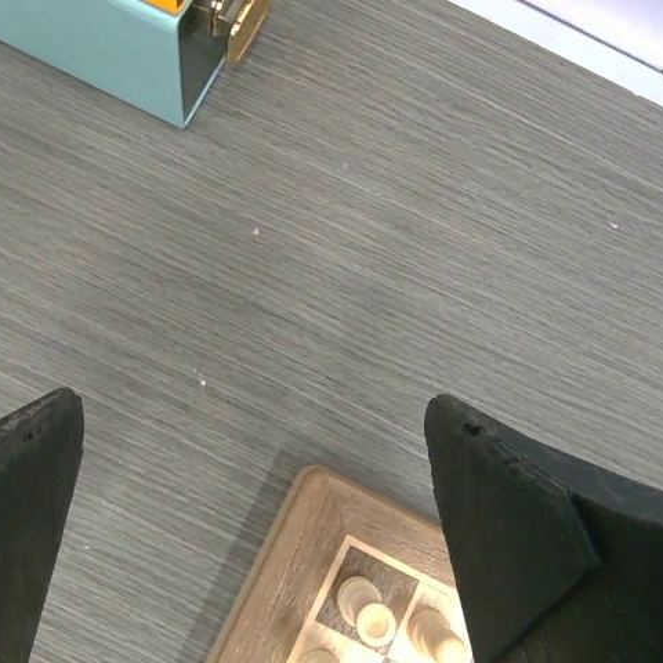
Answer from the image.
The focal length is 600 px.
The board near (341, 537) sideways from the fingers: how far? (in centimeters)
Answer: For the board near (341, 537): 3.3 cm right.
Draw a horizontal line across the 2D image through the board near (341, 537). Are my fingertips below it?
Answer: No.
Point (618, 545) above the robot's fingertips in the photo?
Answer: No.
